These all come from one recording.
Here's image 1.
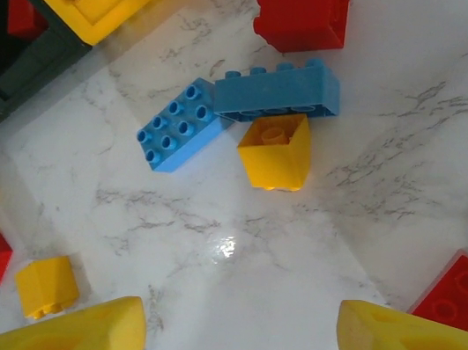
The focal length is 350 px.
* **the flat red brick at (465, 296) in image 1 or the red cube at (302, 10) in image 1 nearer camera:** the flat red brick
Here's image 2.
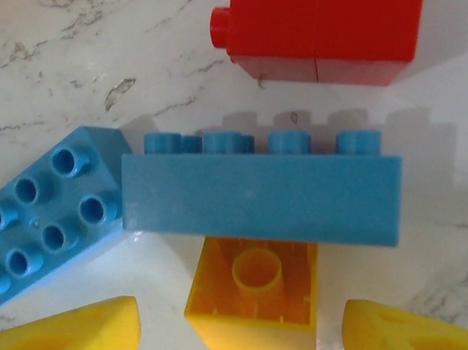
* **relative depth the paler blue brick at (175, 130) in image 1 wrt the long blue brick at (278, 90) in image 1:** 4.9cm
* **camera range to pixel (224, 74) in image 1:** 23.3cm
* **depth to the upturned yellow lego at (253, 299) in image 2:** 8.6cm
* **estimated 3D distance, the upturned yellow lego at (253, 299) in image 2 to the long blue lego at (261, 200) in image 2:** 2.7cm
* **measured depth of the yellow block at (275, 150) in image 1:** 17.9cm
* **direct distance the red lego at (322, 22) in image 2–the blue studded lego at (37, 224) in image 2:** 9.7cm
